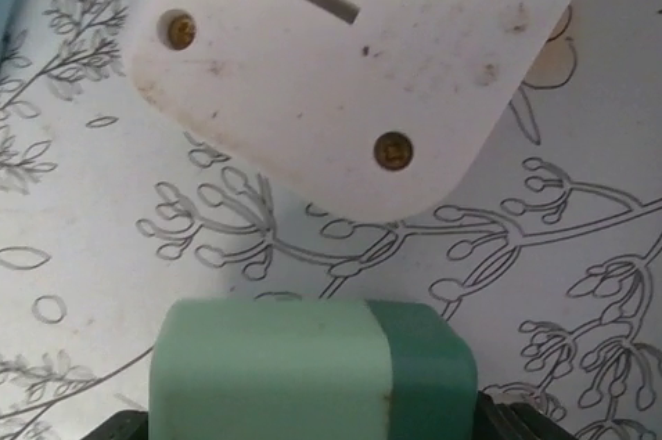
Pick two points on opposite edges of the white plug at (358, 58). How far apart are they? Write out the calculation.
Actual size ≈ 5.8 cm
Edges: (125, 58), (533, 58)
Size in the image = 533 - 125 = 408 px
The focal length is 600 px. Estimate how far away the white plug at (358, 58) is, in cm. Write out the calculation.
Depth = focal length · actual size / size in the image = 600 · 5.8 / 408 = 8.5 cm
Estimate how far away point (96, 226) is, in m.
0.111
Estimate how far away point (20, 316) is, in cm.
11.6
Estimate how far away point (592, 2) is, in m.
0.092
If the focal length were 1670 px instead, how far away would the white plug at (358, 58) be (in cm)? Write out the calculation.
Depth = focal length · actual size / size in the image = 1670 · 5.8 / 408 = 23.7 cm
